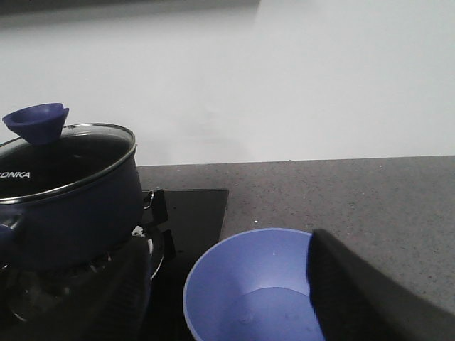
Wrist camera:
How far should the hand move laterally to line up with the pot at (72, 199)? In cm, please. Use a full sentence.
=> The arm's lateral step to align the jaws with the pot is 13.5 centimetres to the left.
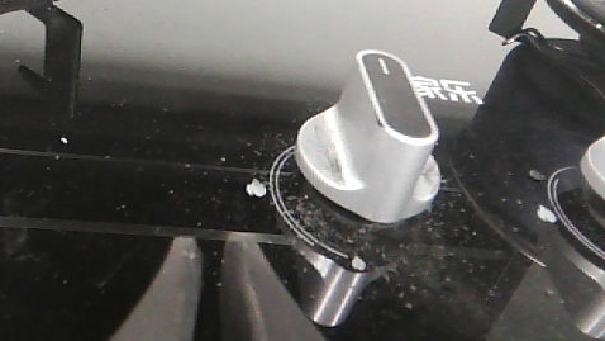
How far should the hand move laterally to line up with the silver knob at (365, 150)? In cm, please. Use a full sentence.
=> The arm's lateral step to align the jaws with the silver knob at (365, 150) is 4.2 centimetres to the right.
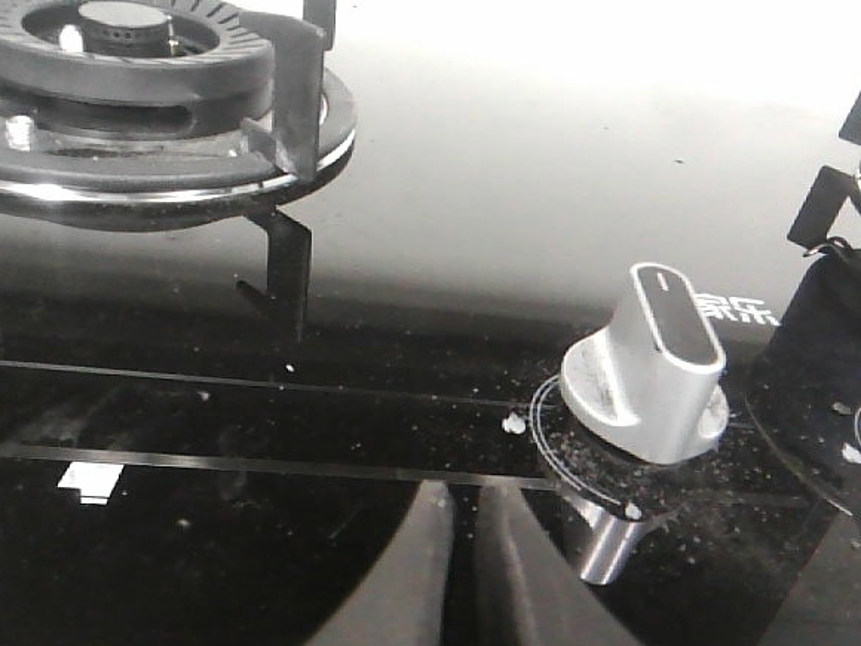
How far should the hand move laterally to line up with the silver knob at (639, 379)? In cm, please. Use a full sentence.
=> The arm's lateral step to align the jaws with the silver knob at (639, 379) is 4.1 centimetres to the right.
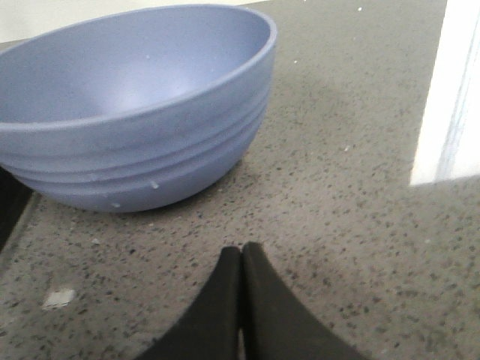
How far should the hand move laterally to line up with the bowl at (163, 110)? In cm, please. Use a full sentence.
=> The arm's lateral step to align the jaws with the bowl is 2.5 centimetres to the left.
